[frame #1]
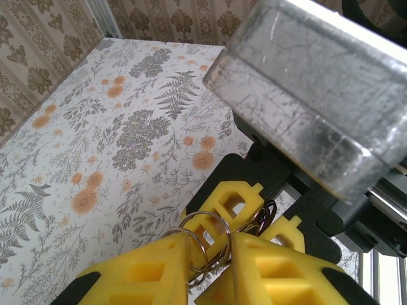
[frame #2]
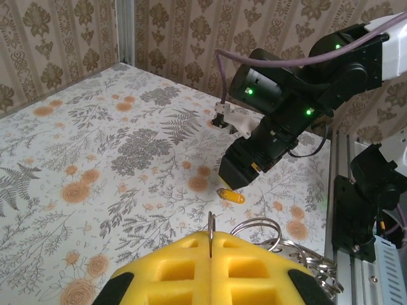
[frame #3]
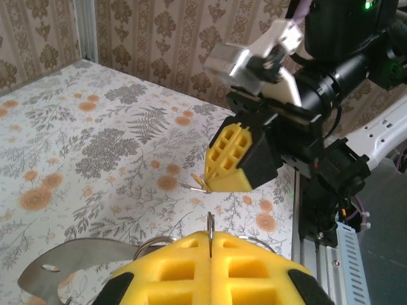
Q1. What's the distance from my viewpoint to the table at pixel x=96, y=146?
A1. 20.4 inches

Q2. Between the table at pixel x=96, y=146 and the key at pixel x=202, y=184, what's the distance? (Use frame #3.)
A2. 14.3 inches

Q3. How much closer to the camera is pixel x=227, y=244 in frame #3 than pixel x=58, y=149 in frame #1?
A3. 17.0 inches

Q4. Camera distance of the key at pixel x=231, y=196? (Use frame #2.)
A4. 18.7 inches

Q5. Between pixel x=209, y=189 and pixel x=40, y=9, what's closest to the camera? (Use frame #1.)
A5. Pixel x=209, y=189

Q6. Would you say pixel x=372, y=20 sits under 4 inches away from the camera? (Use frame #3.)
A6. No

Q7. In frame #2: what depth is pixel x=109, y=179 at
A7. 18.3 inches

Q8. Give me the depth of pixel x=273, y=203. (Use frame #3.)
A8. 19.9 inches

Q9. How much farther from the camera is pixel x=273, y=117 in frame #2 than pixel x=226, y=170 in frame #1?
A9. 9.1 inches

